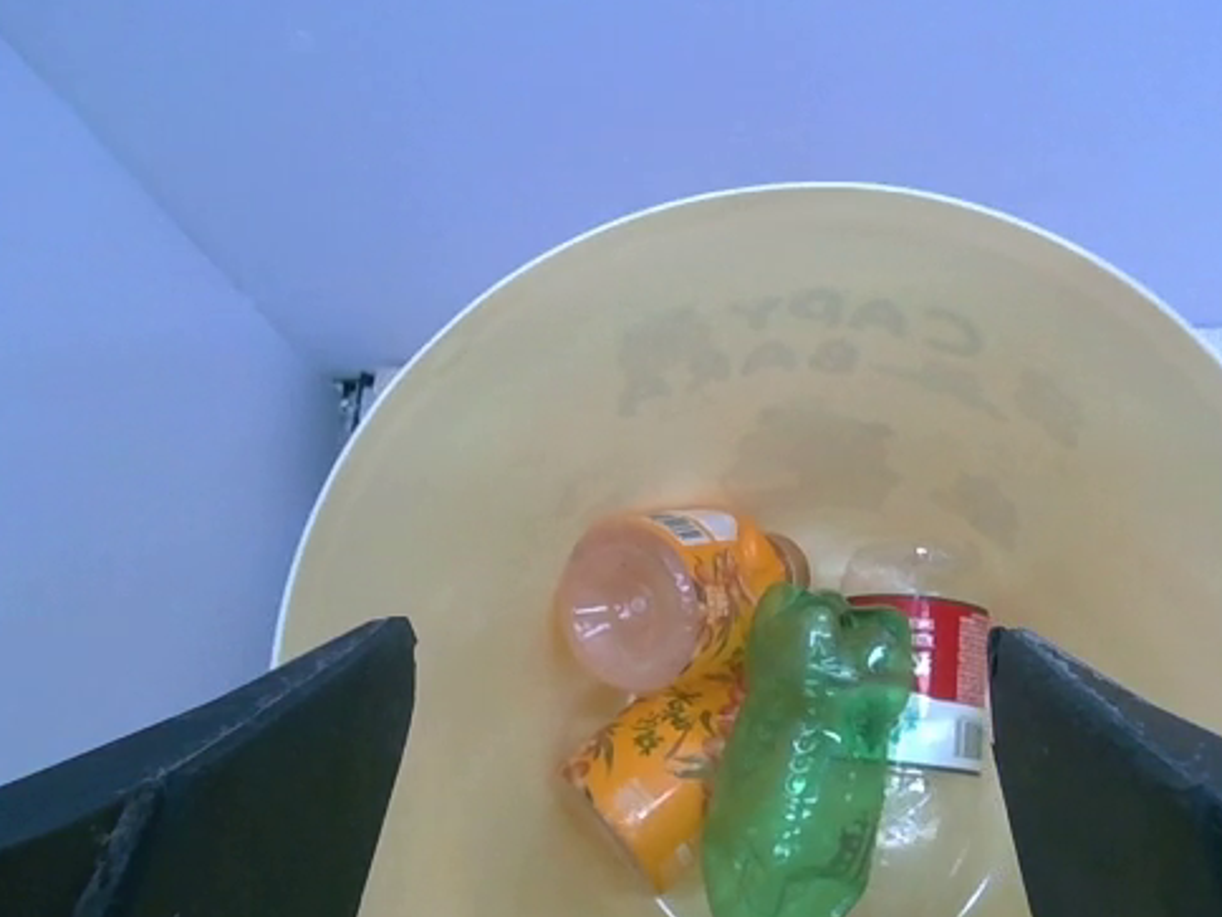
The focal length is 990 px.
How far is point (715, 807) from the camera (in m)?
0.350
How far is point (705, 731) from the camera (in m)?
0.377
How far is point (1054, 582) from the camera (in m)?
0.363
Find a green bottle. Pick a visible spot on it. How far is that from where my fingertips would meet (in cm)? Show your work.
Where the fingertips would meet: at (696, 645), depth: about 14.8 cm
Green bottle: at (794, 817), depth: about 33.1 cm
Ahead = object depth - fingertip depth = 33.1 - 14.8 = 18.3 cm
Right of the fingertips: about 2.3 cm
Down from the fingertips: about 8.8 cm
Total distance = sqrt(ahead^2 + right^2 + down^2) = sqrt(18.3^2 + 2.3^2 + 8.8^2) = 20.4 cm
